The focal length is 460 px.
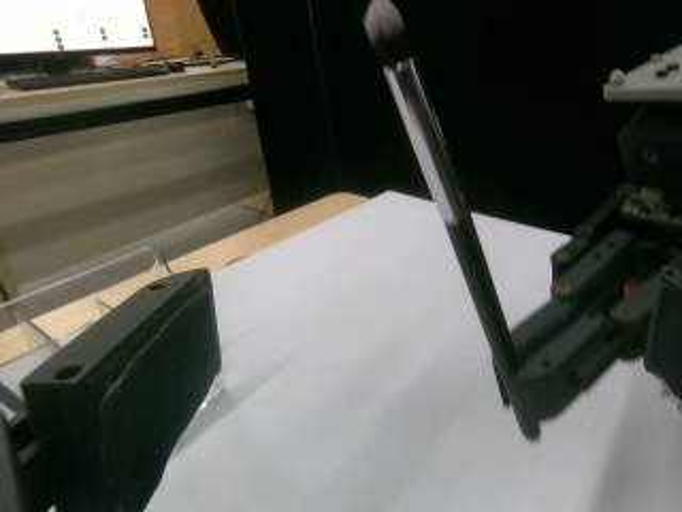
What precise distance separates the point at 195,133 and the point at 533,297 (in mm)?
1481

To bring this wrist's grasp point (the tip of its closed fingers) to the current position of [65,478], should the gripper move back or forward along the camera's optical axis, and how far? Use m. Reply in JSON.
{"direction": "back", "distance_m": 0.050}

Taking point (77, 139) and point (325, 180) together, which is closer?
point (77, 139)

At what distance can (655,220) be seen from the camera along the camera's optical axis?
0.583 ft

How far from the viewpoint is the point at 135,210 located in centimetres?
157.1

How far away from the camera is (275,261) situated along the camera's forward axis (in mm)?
513

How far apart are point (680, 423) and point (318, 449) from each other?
9.19 inches

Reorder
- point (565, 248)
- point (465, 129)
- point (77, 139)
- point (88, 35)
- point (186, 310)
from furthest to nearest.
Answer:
point (88, 35), point (77, 139), point (465, 129), point (565, 248), point (186, 310)

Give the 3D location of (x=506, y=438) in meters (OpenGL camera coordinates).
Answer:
(0.105, -0.115, -0.283)

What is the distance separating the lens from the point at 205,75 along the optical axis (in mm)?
1589

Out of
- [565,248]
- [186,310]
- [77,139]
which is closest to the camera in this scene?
[186,310]

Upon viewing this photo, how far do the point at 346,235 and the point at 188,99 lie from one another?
818 millimetres

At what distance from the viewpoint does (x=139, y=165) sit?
5.034 ft

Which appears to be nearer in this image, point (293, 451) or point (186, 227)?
point (293, 451)

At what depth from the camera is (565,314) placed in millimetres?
164

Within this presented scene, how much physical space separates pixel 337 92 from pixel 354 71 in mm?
107

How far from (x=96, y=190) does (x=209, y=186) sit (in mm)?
390

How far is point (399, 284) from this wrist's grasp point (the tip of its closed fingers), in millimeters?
344

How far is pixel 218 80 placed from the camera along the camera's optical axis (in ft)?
5.284

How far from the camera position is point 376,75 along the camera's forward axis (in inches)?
50.58

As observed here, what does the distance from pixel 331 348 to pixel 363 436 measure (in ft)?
0.301

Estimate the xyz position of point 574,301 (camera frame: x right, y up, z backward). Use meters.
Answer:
(0.090, -0.018, -0.170)

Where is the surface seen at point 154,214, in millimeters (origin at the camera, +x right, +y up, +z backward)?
(-625, 141, -1626)

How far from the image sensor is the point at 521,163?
40.25 inches

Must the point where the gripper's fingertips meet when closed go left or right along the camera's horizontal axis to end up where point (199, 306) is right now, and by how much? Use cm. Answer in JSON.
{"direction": "left", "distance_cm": 4.6}

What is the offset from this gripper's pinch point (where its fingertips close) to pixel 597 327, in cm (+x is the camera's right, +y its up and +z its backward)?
(6.6, -1.7, -3.5)

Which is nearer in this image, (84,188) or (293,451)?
(293,451)
